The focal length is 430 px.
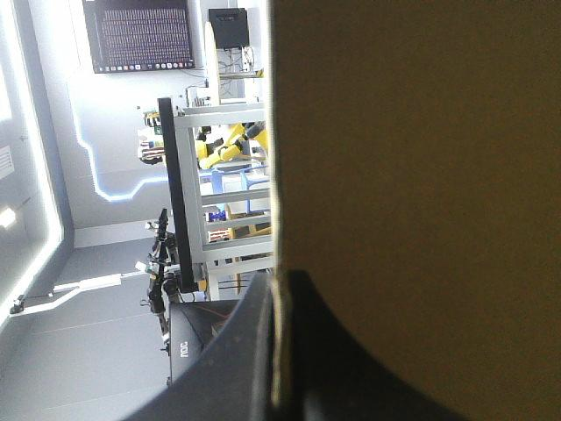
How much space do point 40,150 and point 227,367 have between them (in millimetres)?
5197

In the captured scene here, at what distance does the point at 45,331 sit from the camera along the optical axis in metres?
3.882

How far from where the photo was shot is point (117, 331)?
3888 mm

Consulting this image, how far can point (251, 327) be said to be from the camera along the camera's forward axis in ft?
0.283

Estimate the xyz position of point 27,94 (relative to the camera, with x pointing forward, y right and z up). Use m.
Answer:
(4.437, -2.525, 0.960)

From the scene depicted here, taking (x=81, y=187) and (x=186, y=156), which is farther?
(x=81, y=187)

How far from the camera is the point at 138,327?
3.922 meters

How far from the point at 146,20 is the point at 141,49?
325 mm

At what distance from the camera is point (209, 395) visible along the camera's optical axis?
0.064 m

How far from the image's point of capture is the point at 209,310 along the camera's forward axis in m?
2.073

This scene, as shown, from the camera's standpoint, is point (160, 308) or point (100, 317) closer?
point (160, 308)

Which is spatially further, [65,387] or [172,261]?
[65,387]

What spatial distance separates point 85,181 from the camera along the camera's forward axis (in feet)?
16.823

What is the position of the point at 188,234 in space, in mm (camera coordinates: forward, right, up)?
(2024, -411, -214)

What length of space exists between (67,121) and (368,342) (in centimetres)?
538.9

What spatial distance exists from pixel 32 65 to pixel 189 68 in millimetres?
1662

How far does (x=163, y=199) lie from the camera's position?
553.3cm
